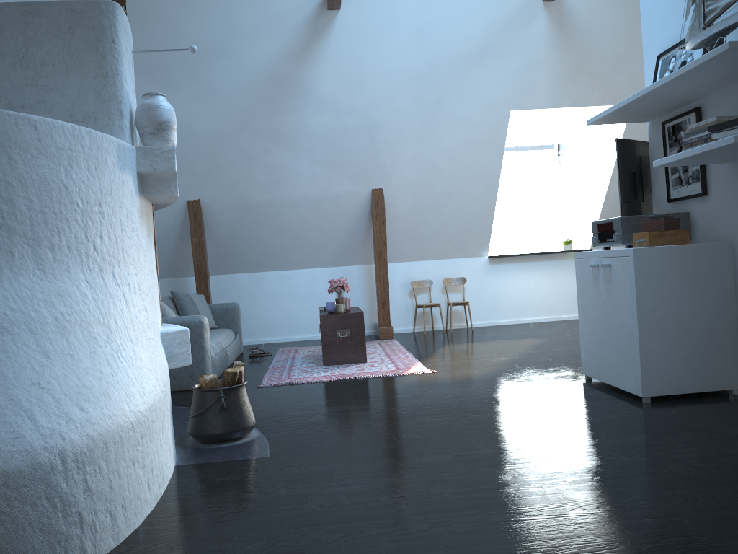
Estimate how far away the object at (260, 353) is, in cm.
723.9
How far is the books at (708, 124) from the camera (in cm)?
355.4
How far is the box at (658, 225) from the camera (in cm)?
395.6
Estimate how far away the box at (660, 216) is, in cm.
397.2
